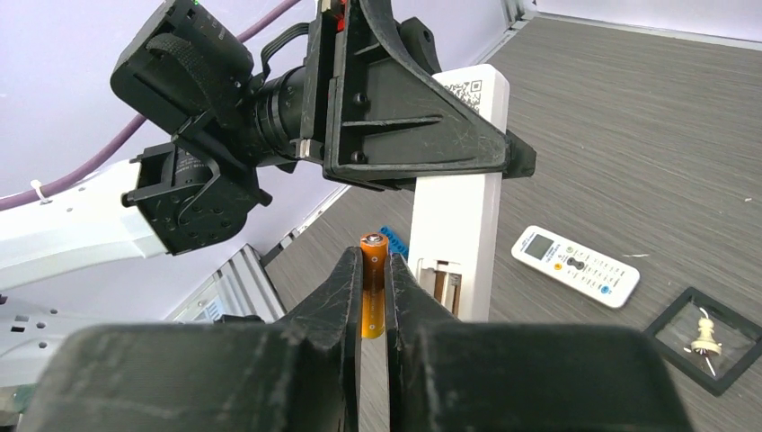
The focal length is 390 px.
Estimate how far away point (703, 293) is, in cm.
36.2
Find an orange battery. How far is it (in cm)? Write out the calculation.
Location: (374, 242)
Endpoints: (374, 233), (374, 337)
Apparent size = 337 - 233 = 104 px
Physical size ~ 3.7 cm
Depth = focal length * physical size / apparent size = 390 * 3.7 / 104 = 13.9 cm
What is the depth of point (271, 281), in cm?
67.2
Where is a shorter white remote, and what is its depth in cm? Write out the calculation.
Location: (580, 267)
Endpoints: (521, 237), (631, 292)
Apparent size = sqrt((631 - 521)**2 + (292 - 237)**2) = 123 px
Physical size ~ 12.8 cm
Depth = focal length * physical size / apparent size = 390 * 12.8 / 123 = 40.6 cm
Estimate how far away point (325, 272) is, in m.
0.626
